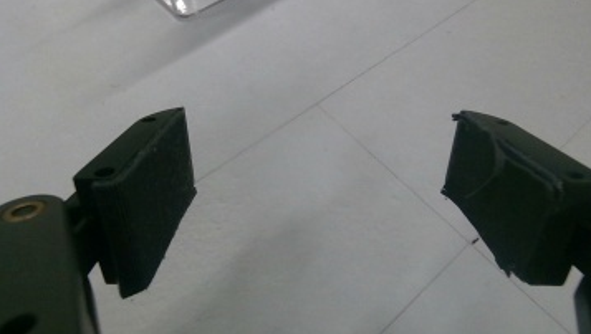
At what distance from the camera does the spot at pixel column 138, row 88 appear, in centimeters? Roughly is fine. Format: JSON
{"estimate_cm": 18}
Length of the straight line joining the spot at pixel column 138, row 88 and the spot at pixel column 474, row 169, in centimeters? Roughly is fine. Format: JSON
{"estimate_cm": 16}
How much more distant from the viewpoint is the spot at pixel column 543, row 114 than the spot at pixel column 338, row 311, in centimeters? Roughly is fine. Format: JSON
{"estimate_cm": 4}
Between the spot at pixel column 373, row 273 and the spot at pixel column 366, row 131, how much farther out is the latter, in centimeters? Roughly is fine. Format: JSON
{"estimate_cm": 3}
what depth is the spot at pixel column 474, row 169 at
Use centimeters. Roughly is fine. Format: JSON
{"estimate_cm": 9}
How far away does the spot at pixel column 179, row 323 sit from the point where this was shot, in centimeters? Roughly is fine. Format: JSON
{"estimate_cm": 13}
